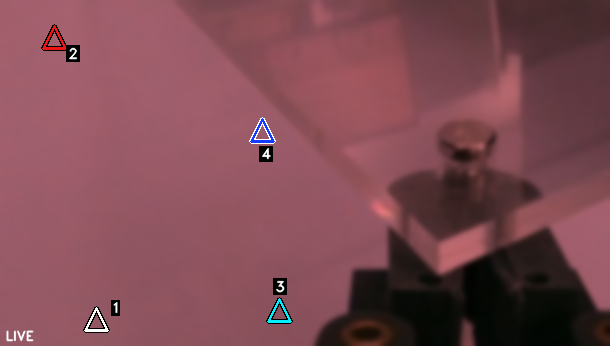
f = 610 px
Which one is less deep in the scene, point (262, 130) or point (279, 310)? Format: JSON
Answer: {"value": "point (279, 310)"}
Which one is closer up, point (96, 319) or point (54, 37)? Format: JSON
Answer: {"value": "point (96, 319)"}
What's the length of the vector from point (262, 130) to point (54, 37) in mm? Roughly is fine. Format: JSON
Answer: {"value_mm": 79}
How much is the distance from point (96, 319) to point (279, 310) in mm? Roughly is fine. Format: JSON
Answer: {"value_mm": 40}
